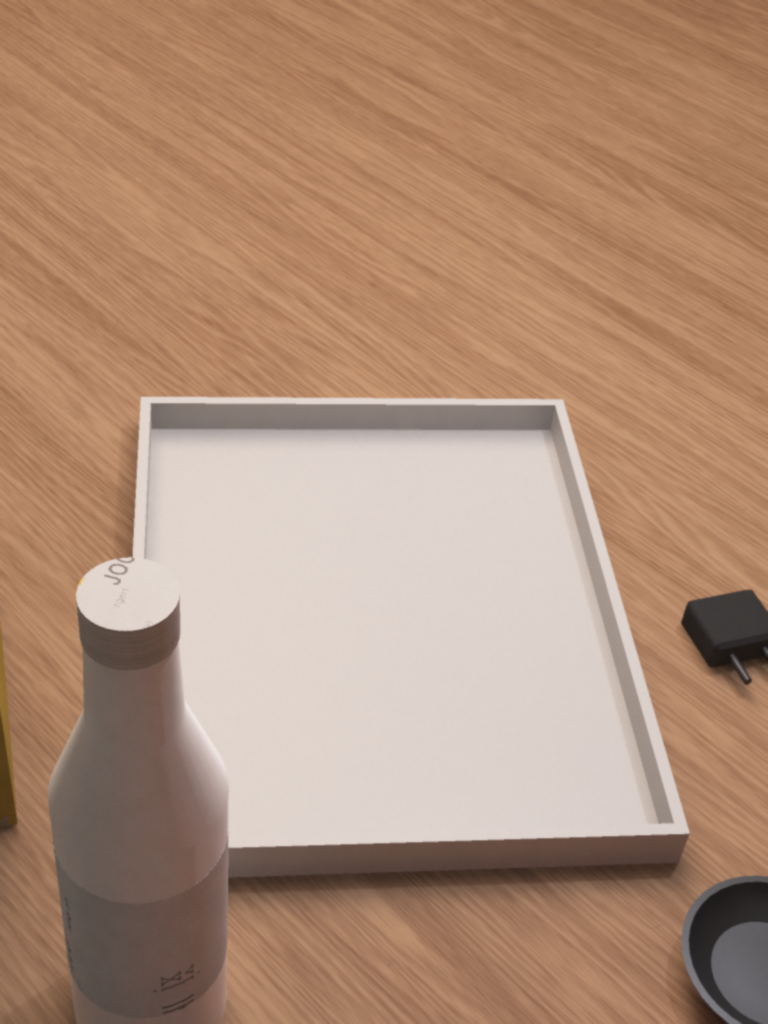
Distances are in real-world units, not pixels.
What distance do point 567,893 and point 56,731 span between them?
24.4 cm

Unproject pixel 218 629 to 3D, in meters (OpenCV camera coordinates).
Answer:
(-0.083, 0.059, 0.729)

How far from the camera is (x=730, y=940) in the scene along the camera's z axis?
61.9 centimetres

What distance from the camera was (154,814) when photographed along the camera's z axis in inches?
18.23

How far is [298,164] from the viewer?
1.086m

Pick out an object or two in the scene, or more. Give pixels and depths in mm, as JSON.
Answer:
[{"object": "bottle", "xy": [140, 816], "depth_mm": 462}, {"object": "tray", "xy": [403, 635], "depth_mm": 736}]

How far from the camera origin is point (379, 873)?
0.635m

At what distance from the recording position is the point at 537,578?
774 millimetres

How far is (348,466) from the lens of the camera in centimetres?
83.0

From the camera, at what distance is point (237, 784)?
2.165 feet

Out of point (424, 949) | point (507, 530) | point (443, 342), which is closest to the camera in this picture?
point (424, 949)

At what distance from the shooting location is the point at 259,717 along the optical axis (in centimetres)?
69.0

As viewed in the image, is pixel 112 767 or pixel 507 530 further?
pixel 507 530

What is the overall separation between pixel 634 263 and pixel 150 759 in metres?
0.666

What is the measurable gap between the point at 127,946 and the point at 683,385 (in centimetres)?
55.0

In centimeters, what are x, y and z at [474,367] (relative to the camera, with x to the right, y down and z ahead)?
(5.7, -9.1, 91.5)

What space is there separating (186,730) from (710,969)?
0.895ft

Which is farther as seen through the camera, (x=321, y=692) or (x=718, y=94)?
(x=718, y=94)
